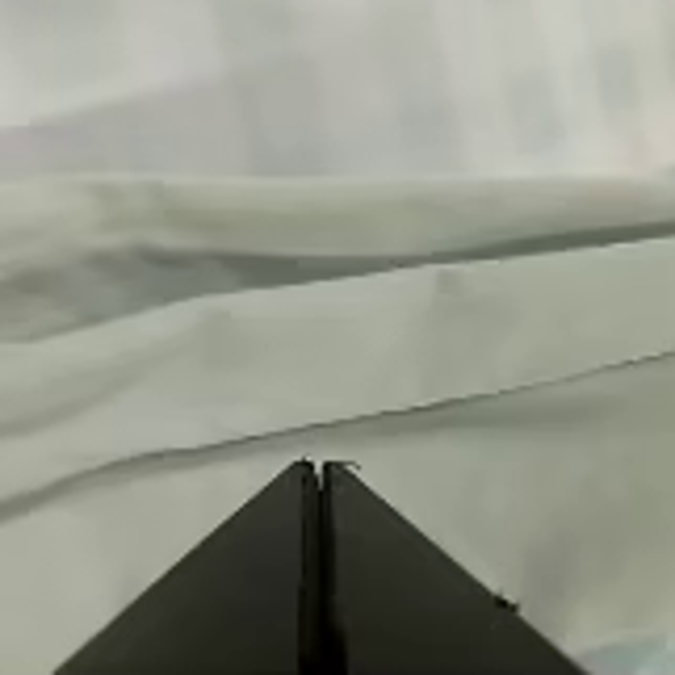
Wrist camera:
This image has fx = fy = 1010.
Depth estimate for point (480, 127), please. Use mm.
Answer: Somewhere near 427 mm.
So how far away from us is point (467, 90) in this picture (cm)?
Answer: About 42.2 cm from the camera.
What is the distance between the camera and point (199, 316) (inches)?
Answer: It's about 12.6 in away.
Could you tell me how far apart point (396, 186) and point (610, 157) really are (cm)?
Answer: Around 15.9 cm, point to point.
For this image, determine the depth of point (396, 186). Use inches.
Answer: Depth: 15.1 in.
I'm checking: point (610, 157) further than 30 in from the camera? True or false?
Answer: False.
